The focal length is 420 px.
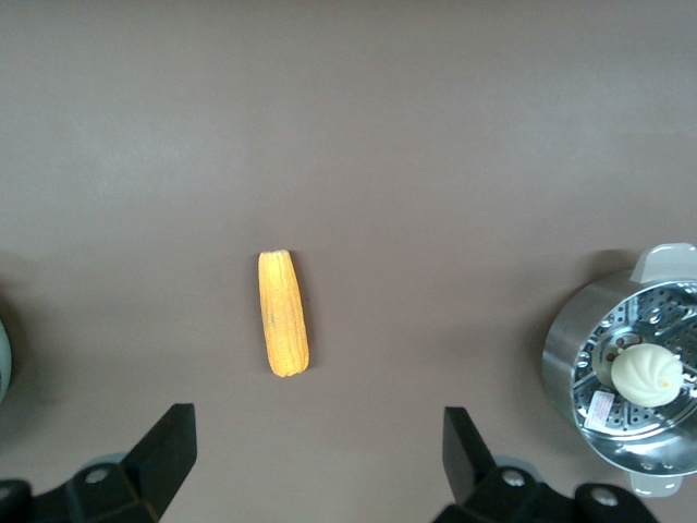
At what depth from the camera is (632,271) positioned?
19.67 inches

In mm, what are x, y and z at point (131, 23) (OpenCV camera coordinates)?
(-253, -276, 480)

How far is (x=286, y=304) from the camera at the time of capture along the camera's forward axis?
0.498 m

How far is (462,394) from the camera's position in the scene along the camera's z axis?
55.4 cm

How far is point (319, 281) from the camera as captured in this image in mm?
534

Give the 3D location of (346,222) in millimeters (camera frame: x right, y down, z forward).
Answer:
(-5, -50, 520)

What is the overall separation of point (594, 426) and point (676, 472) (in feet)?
0.298

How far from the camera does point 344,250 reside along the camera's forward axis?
0.526 m

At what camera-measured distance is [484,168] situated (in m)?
0.506

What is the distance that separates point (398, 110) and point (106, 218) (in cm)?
38.0

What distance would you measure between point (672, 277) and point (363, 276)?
345 mm

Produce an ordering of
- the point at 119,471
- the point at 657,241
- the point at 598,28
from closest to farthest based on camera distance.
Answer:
the point at 119,471 < the point at 598,28 < the point at 657,241

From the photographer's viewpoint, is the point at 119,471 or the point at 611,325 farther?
the point at 611,325

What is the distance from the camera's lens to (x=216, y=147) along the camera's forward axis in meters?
0.503

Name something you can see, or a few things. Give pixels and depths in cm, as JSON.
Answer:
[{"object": "white bun", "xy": [645, 376], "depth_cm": 49.4}]

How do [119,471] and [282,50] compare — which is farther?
[282,50]

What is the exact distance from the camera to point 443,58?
485 millimetres

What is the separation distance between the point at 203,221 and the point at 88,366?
250 mm
